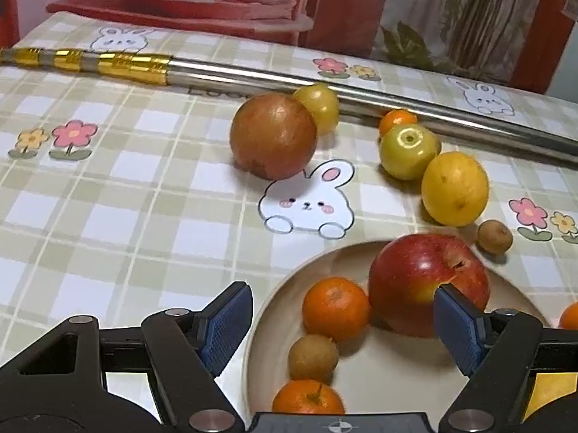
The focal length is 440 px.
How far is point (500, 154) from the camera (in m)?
0.443
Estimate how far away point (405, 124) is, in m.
0.363
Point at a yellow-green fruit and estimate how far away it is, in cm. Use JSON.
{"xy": [318, 98], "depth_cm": 36.8}
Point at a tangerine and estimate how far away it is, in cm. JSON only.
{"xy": [335, 310], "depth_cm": 22.7}
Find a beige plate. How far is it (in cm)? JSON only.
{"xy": [387, 371], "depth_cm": 23.4}
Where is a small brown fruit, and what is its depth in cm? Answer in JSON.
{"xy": [312, 355], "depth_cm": 20.8}
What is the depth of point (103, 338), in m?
0.085
